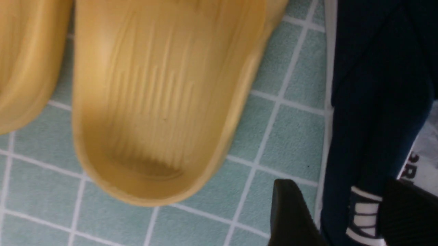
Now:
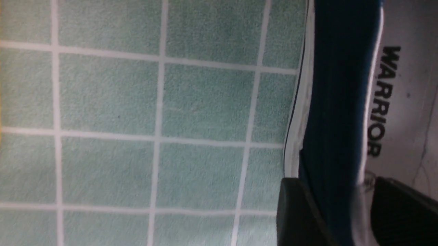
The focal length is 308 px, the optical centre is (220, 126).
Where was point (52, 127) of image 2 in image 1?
[253, 160]
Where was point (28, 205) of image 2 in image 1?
[210, 217]
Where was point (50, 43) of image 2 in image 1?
[276, 93]
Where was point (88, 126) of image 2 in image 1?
[282, 165]
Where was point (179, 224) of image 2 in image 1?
out of view
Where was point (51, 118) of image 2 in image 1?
[255, 152]
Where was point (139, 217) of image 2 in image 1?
out of view
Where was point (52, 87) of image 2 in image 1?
[265, 127]
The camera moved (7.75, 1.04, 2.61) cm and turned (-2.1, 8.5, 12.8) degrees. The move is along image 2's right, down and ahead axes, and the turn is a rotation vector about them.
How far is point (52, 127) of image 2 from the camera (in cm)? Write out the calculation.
Same point in image 1: (253, 160)
Lens distortion: small
With the camera's turn undone = (253, 160) rotated by (2.1, -8.5, -12.8) degrees = (213, 145)
Shift in x = 213 − 52 = 161 px
Pixels from centre = 213 − 220 = -7 px
Depth = (focal length × move right − pixels from centre × move ahead) / shift = (308 × 7.75 − (-7) × 2.61) / 161 = (2387 − (-18.27)) / 161 = 2405.27 / 161 = 14.9 cm
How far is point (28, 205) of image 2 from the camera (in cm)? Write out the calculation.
Same point in image 1: (210, 217)
Lens distortion: small
With the camera's turn undone = (210, 217) rotated by (2.1, -8.5, -12.8) degrees = (184, 211)
Shift in x = 184 − 28 = 156 px
Pixels from centre = 184 − 220 = -36 px
Depth = (focal length × move right − pixels from centre × move ahead) / shift = (308 × 7.75 − (-36) × 2.61) / 156 = (2387 − (-93.96)) / 156 = 2480.96 / 156 = 15.9 cm
